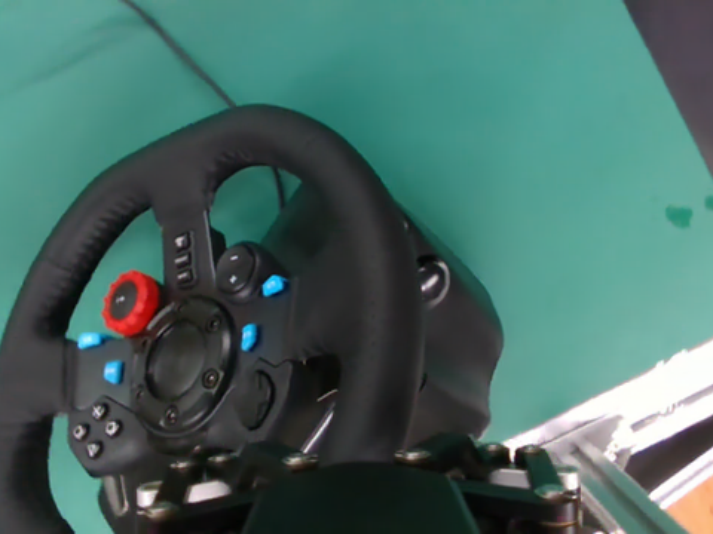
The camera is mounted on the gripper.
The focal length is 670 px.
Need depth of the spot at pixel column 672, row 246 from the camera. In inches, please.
roughly 20.3 inches

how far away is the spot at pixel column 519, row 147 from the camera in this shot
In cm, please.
roughly 49.8 centimeters

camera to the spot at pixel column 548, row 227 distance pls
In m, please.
roughly 0.508 meters

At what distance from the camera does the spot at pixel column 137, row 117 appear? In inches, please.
roughly 18.8 inches

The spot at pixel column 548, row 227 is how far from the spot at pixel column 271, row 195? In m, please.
roughly 0.210 meters

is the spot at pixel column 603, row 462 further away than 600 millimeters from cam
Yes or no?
no

